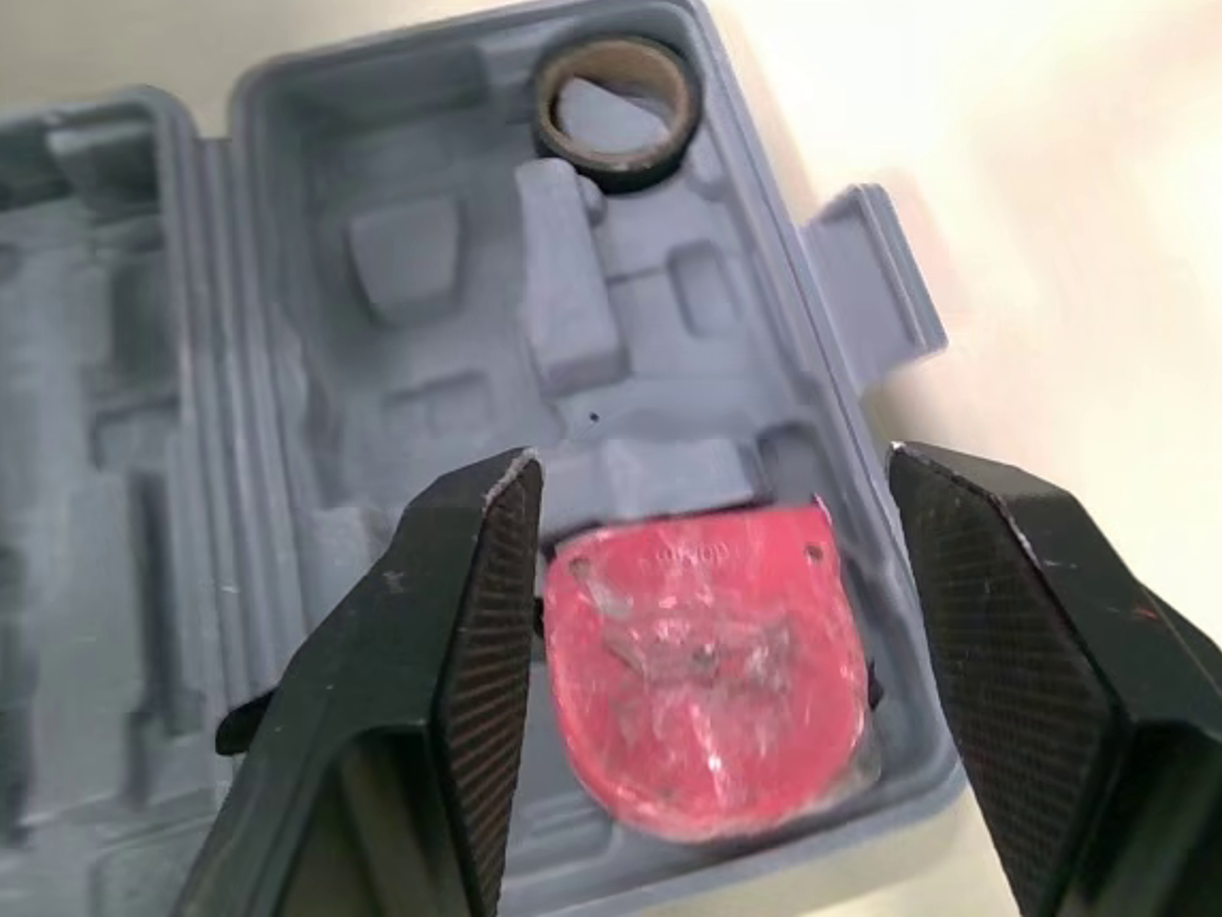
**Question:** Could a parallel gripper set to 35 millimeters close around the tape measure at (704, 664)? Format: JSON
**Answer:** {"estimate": false}

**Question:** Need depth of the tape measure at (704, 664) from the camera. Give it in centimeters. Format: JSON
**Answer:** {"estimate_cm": 15.3}

